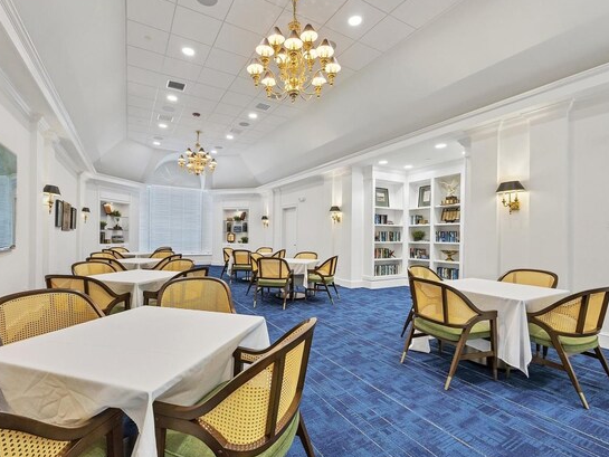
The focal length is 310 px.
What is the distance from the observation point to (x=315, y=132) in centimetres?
707

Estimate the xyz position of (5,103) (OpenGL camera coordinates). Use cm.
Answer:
(-325, 136, -322)

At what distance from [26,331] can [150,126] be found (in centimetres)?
677

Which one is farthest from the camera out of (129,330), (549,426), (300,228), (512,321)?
(300,228)

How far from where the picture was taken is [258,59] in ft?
12.6

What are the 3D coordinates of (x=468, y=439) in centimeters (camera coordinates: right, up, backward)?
(103, -133, -205)

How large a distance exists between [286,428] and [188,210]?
11196 mm

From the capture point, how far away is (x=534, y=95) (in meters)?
4.00

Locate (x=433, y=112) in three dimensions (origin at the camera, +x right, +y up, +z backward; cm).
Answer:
(202, 184, -506)

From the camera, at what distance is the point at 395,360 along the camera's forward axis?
3254mm

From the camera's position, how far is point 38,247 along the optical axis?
4.11 m

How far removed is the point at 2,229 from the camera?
3054 mm

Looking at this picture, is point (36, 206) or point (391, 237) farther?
point (391, 237)

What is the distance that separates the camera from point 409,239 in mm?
8060

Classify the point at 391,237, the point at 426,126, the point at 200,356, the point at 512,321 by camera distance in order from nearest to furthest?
the point at 200,356 → the point at 512,321 → the point at 426,126 → the point at 391,237

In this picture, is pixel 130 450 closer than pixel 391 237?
Yes

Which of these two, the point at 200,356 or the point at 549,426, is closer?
the point at 200,356

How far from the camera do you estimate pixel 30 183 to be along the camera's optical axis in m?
4.00

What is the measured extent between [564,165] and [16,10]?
575 centimetres

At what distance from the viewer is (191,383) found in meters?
1.28

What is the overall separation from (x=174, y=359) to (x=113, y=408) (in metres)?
0.25

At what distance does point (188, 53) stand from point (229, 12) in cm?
110

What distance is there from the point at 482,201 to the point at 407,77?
6.99ft
